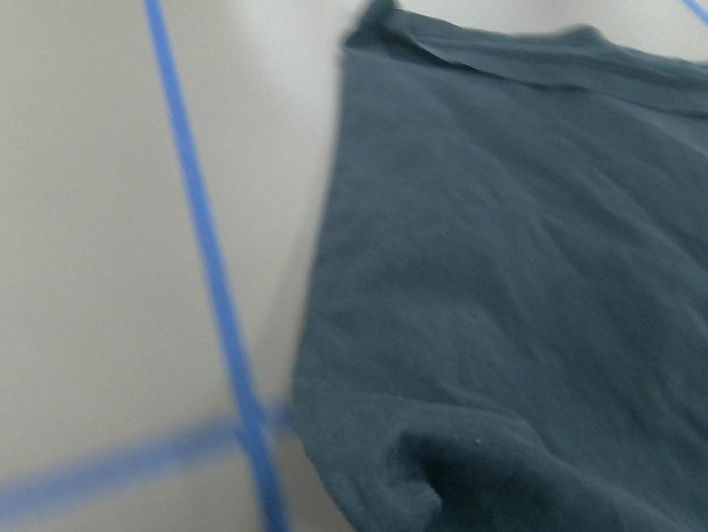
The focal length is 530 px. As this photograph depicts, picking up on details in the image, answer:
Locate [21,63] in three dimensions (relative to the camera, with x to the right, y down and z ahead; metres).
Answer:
(-0.214, -0.130, 0.343)

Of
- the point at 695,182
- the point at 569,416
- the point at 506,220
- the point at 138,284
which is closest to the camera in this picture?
the point at 569,416

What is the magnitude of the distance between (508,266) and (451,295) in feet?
0.116

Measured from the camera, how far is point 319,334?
0.247 meters

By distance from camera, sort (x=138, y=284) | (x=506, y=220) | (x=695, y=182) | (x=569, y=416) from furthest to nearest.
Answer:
(x=695, y=182) → (x=506, y=220) → (x=138, y=284) → (x=569, y=416)

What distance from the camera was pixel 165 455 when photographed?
8.60 inches

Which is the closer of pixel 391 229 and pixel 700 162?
pixel 391 229

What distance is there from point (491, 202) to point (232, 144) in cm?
15.2

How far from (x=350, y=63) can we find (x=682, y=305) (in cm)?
24.3

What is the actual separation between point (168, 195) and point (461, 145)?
0.170m

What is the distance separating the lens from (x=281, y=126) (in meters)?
0.322

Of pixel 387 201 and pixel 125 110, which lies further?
pixel 125 110

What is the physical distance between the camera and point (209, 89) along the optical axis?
0.337m

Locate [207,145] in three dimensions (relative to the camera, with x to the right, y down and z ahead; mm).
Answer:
(-85, -70, 311)

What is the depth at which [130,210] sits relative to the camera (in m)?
0.284

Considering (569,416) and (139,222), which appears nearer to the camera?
(569,416)

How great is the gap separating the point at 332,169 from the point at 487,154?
9.1 cm

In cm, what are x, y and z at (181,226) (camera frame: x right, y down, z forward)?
(-9.0, -2.0, 28.0)

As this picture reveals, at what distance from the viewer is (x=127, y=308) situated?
0.253 m

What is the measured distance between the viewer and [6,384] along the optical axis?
0.232m

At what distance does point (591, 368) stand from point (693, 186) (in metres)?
0.141

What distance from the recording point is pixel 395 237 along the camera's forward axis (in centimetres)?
27.5

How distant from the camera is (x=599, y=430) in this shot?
227 mm
